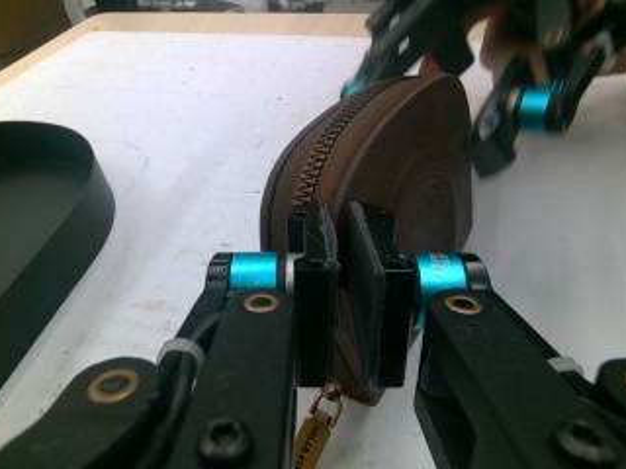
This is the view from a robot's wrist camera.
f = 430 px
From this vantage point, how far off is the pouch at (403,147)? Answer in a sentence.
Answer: Looking through the camera, the pouch at (403,147) is about 11.9 centimeters away.
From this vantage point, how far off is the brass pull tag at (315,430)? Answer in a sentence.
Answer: Looking through the camera, the brass pull tag at (315,430) is about 12.6 centimeters away.
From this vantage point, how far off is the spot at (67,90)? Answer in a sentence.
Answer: Looking through the camera, the spot at (67,90) is about 35.3 centimeters away.
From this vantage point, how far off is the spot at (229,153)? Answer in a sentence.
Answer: Looking through the camera, the spot at (229,153) is about 27.1 centimeters away.
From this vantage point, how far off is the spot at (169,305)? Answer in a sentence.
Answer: Looking through the camera, the spot at (169,305) is about 19.0 centimeters away.
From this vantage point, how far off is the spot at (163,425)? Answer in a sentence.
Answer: Looking through the camera, the spot at (163,425) is about 5.5 centimeters away.
